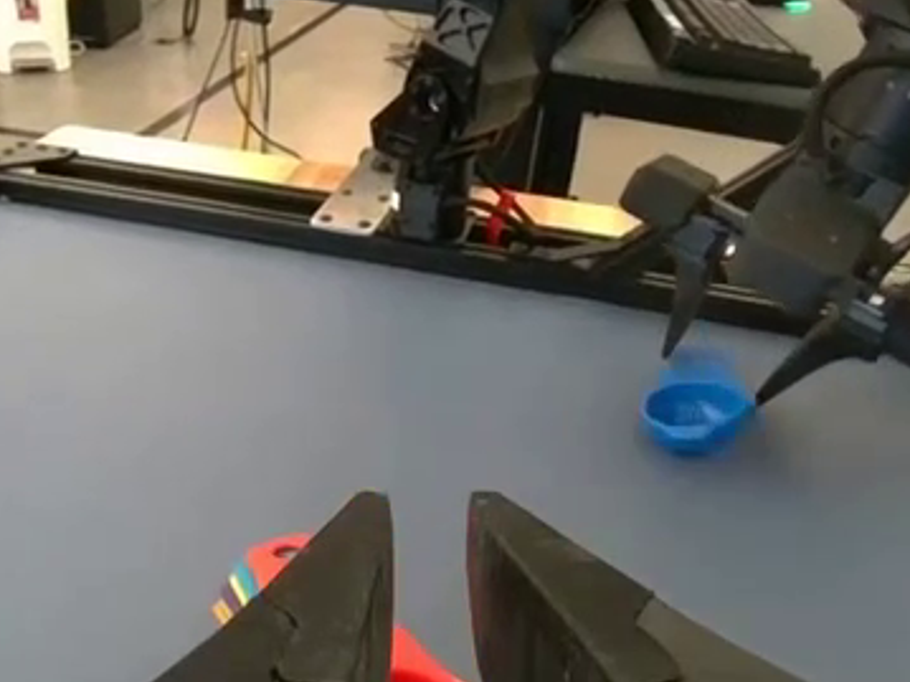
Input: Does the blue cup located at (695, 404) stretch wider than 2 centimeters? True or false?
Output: True.
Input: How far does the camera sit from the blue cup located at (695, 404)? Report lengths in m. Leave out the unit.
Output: 0.464
